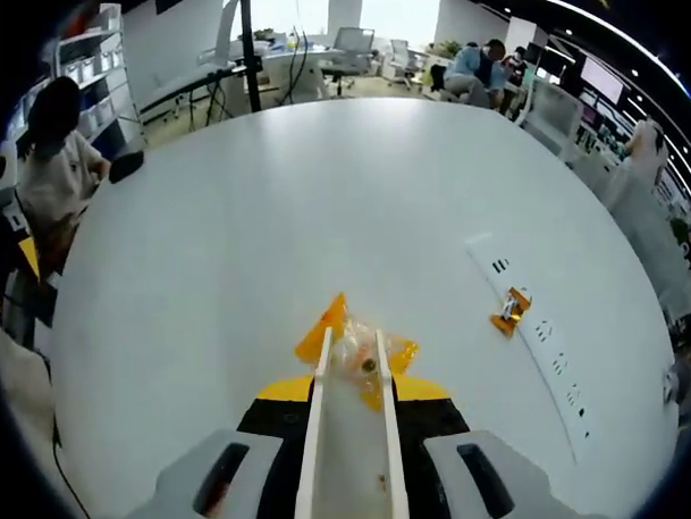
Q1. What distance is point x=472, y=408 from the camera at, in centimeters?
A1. 13.6 cm

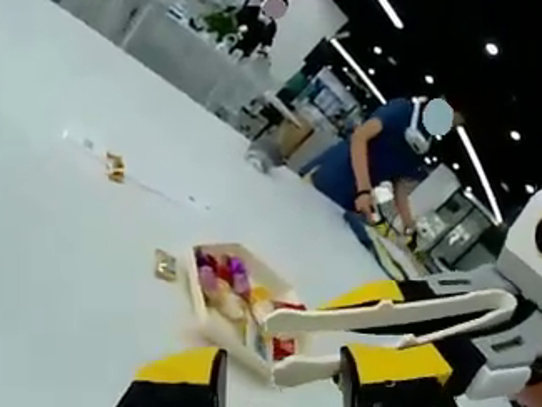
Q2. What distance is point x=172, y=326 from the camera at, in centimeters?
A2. 34.6 cm

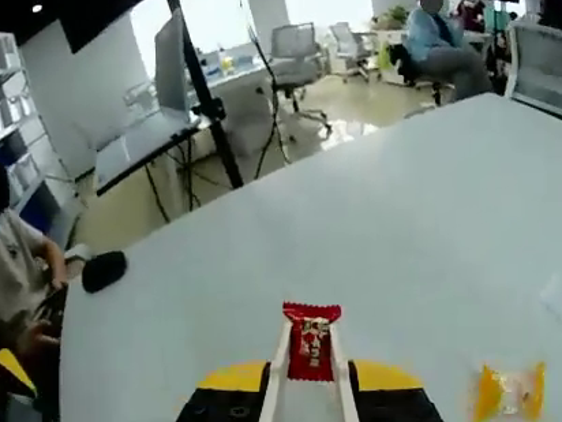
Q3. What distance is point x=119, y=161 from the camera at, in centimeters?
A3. 56.0 cm

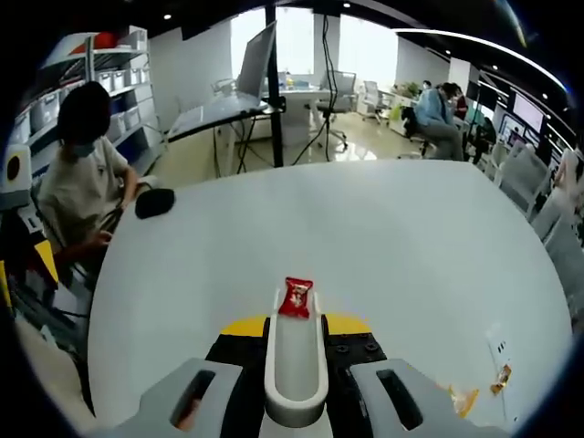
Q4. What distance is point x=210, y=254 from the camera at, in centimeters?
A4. 24.3 cm

